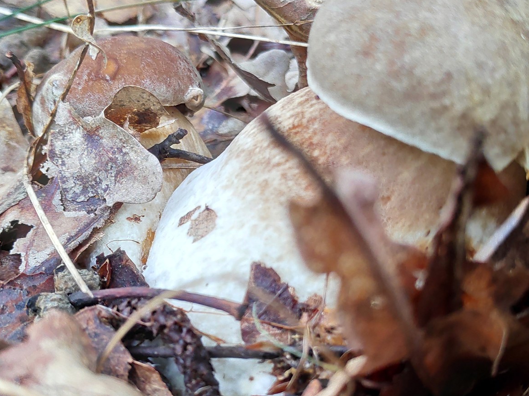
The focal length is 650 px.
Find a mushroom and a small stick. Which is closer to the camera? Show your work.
Mushroom: at (119, 132), depth: about 20.5 cm
Small stick: at (153, 293), depth: about 16.6 cm
Depths: 16.6 < 20.5
Closer: small stick
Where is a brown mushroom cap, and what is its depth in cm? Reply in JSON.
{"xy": [119, 75], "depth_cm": 22.2}
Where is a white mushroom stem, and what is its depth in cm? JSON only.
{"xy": [263, 225], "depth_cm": 17.3}
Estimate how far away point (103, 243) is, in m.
0.206
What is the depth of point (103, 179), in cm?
20.3
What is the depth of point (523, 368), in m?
0.133
